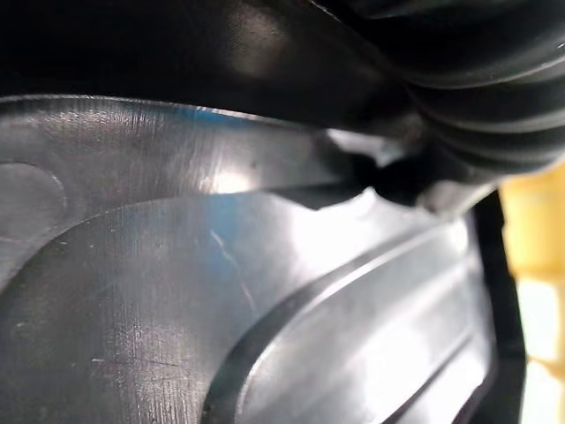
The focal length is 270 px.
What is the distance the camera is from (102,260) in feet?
0.205

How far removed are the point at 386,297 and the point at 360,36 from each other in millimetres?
100

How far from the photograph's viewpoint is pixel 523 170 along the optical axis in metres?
0.060

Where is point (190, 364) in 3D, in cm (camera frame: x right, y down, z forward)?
(-2.8, 3.9, 7.3)

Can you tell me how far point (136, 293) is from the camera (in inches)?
2.61

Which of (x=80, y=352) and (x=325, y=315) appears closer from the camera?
(x=80, y=352)

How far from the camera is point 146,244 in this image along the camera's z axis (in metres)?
0.068

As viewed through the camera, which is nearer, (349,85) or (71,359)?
(71,359)

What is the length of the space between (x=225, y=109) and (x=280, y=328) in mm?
70

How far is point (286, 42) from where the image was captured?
66 millimetres

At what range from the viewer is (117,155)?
0.209ft

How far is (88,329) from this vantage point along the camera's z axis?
6.0cm

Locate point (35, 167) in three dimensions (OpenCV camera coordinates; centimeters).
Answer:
(-5.4, -1.1, 5.5)

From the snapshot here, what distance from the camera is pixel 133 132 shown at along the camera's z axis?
6.5 centimetres

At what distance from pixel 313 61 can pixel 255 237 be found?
0.053m

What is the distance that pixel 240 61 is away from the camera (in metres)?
0.068

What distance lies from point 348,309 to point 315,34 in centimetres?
9.2

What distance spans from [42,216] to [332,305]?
88 millimetres

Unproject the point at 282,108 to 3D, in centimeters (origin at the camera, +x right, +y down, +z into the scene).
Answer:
(-0.2, -3.5, 8.1)

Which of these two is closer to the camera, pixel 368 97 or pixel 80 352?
pixel 80 352

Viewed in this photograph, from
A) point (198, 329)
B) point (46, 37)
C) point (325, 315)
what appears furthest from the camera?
point (325, 315)

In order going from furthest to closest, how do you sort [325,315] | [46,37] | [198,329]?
[325,315], [198,329], [46,37]

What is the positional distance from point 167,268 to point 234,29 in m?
0.061
